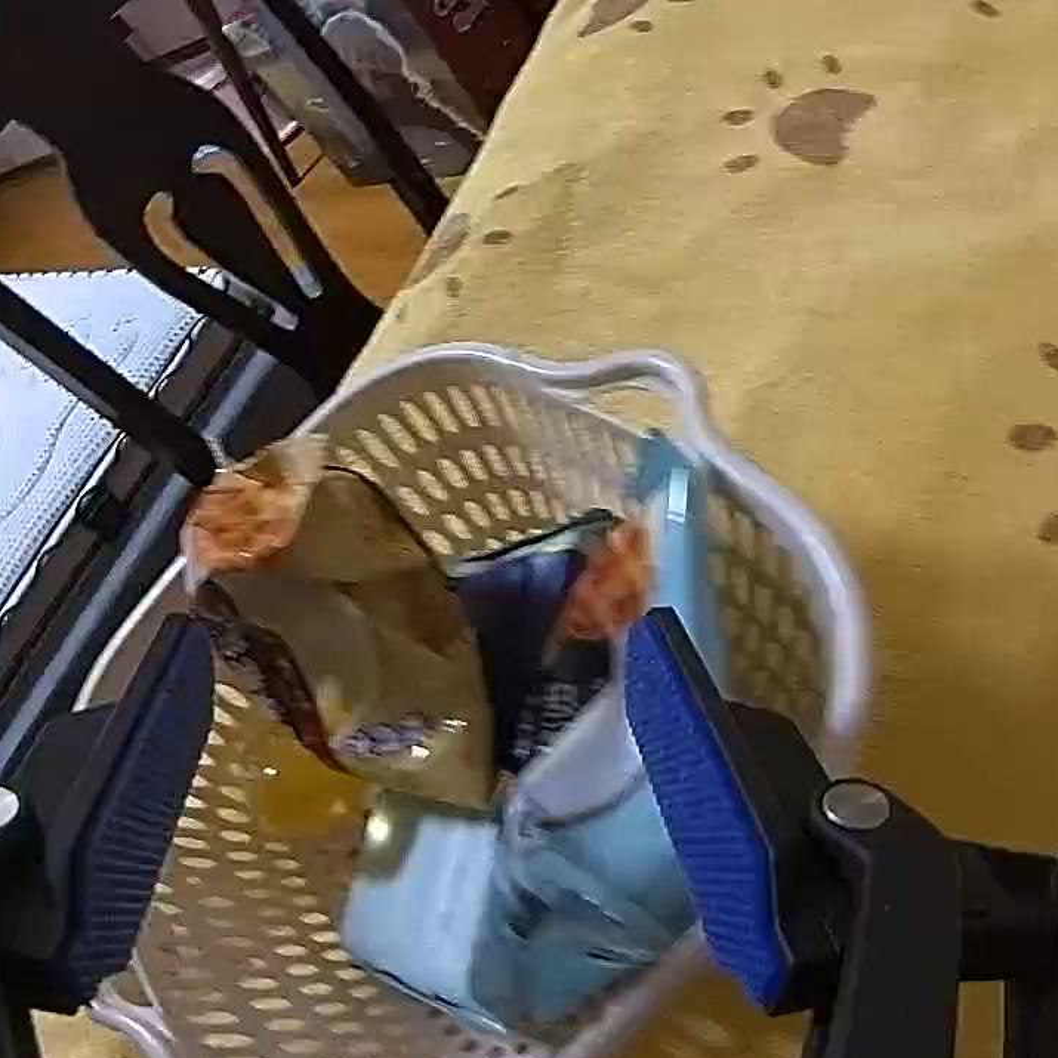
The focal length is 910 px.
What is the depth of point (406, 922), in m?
0.182
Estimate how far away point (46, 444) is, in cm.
134.9
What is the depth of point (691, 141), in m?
0.330
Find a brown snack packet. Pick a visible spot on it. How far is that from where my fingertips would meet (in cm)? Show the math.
Where the fingertips would meet: pixel (424, 646), depth ≈ 12.9 cm
Brown snack packet: pixel (336, 619), depth ≈ 19.1 cm
Ahead = object depth - fingertip depth = 19.1 - 12.9 = 6.2 cm
Right of the fingertips ≈ -1.8 cm
Down from the fingertips ≈ 1.1 cm
Distance = √(ahead² + right² + down²) = √(6.2² + (-1.8)² + 1.1²) = 6.5 cm
